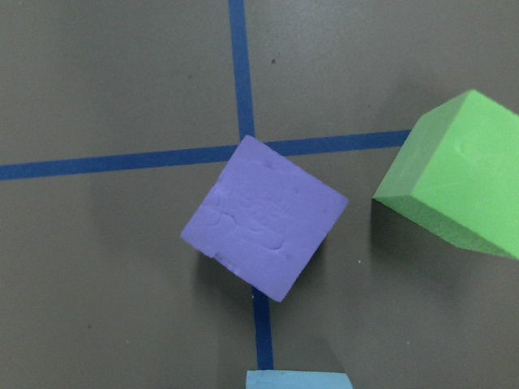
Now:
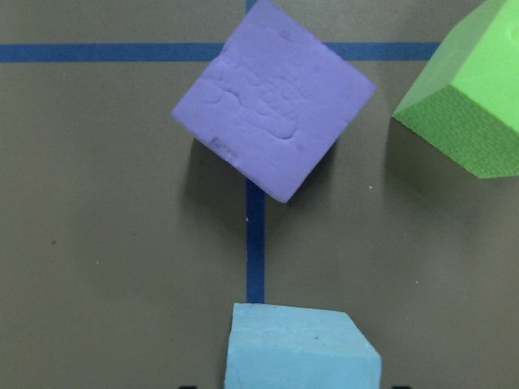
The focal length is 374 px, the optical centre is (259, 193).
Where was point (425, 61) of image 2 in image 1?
[398, 149]
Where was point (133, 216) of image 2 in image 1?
[155, 301]
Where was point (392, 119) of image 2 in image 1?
[373, 200]
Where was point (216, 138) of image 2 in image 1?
[218, 253]
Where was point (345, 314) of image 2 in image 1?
[345, 375]
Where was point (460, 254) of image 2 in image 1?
[445, 315]
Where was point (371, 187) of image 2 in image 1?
[359, 261]
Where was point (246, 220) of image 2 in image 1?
[252, 297]
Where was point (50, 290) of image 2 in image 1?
[89, 369]
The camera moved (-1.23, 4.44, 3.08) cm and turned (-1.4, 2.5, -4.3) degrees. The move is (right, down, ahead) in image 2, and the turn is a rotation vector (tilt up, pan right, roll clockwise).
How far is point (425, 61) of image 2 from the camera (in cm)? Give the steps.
Same point in image 1: (398, 149)
Lens distortion: small
With the camera's turn undone = (398, 149) rotated by (1.4, -2.5, 4.3) degrees = (383, 150)
Parallax in y = 150 - 61 = 89 px
Pixels from centre = 150 - 193 = -43 px
Depth = (focal length · move down - pixels from centre · move ahead) / parallax = (374 · 4.44 - (-43) · 3.08) / 89 = (1660.56 - (-132.44)) / 89 = 1793 / 89 = 20.1 cm
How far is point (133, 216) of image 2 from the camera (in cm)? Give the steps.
Same point in image 1: (155, 301)
Lens distortion: small
With the camera's turn undone = (155, 301) rotated by (1.4, -2.5, 4.3) degrees = (130, 284)
Parallax in y = 284 - 216 = 68 px
Pixels from centre = 284 - 193 = 91 px
Depth = (focal length · move down - pixels from centre · move ahead) / parallax = (374 · 4.44 - 91 · 3.08) / 68 = (1660.56 - 280.28) / 68 = 1380.28 / 68 = 20.3 cm
